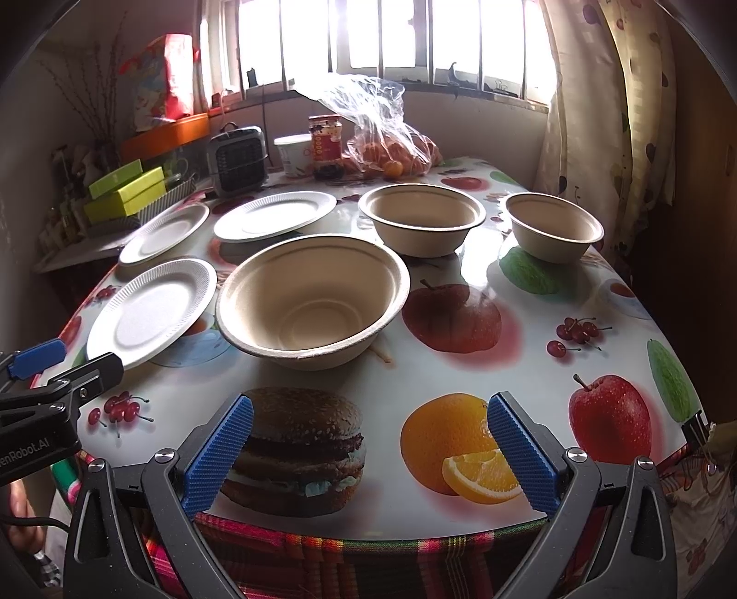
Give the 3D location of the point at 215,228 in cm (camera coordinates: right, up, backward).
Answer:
(-20.6, 11.4, -33.2)

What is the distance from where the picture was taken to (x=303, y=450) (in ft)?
0.47

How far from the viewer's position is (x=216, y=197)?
19.60 inches

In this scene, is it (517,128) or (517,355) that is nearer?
(517,355)

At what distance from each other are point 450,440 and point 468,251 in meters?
0.22

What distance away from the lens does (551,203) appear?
29.7 centimetres

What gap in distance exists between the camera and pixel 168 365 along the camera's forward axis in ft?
0.61

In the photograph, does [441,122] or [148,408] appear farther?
[441,122]

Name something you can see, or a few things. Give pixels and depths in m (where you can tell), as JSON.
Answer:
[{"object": "small bowl", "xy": [554, 226], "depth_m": 0.301}, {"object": "curtain", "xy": [607, 115]}]

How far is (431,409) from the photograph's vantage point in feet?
0.52

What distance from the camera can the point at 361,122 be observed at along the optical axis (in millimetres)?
492

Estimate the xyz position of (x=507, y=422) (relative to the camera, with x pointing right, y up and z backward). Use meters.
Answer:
(0.050, -0.039, -0.087)

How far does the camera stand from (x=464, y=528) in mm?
106

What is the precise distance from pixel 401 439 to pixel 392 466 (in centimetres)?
1.7

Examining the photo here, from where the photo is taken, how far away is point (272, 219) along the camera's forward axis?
1.195ft

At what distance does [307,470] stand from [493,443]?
10.5cm

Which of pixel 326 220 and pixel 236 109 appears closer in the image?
pixel 326 220

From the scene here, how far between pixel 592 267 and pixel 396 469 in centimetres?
31.9
